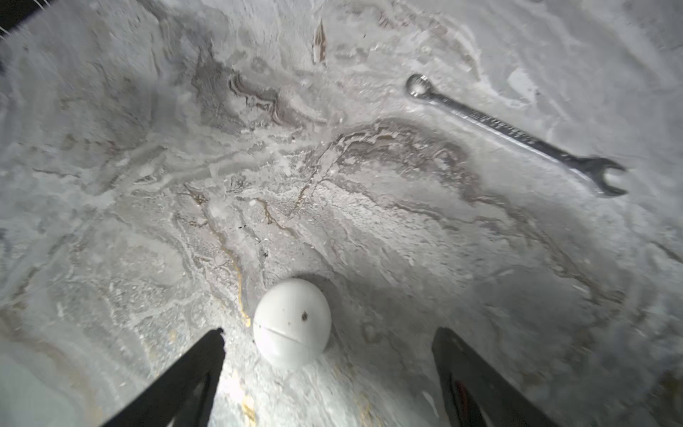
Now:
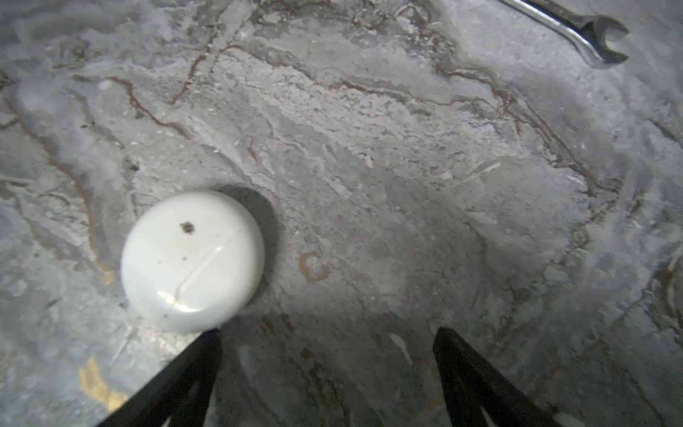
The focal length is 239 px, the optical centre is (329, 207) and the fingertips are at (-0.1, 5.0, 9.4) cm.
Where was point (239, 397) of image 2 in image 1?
[318, 417]
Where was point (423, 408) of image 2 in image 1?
out of view
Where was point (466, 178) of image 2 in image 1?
[485, 280]
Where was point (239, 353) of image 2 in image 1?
[319, 385]
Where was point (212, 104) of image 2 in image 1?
[311, 216]
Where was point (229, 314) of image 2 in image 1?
[313, 357]
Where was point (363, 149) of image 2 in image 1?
[407, 252]
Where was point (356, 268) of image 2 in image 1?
[399, 338]
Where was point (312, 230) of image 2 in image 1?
[370, 306]
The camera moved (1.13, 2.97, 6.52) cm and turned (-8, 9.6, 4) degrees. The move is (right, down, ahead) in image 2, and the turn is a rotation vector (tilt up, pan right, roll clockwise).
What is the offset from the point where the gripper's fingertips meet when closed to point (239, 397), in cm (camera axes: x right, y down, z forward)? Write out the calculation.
In image 1: (318, 417)
Lens distortion: small
With the camera's turn undone = (318, 417) rotated by (8, -9.6, -4) degrees = (293, 368)
Parallax in x = 293 - 239 = 54 px
Pixels from centre = 293 - 329 = -36 px
Depth = (focal length * move right - pixels from centre * move ahead) / parallax = (239 * 1.13 - (-36) * 6.52) / 54 = (270.07 - (-234.72)) / 54 = 504.79 / 54 = 9.3 cm
Right of the camera ~ -3.5 cm
Down from the camera ~ 7.0 cm
Offset = (right, down, depth) - fingertips = (-3.5, 7.0, 9.3) - (-0.1, 5.0, 9.4) = (-3.4, 2.0, -0.1) cm
If I closed now, would that point be between the fingertips? maybe
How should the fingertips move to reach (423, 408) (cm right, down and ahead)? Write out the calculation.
In image 1: out of view, so can't triangulate
Depth by eye ~ 10.2 cm
Right of the camera ~ 4.0 cm
Down from the camera ~ 8.1 cm
Offset = (right, down, depth) - fingertips = (4.0, 8.1, 10.2) - (-0.1, 5.0, 9.4) = (4.1, 3.1, 0.8) cm
If I closed now, would that point be between the fingertips? no
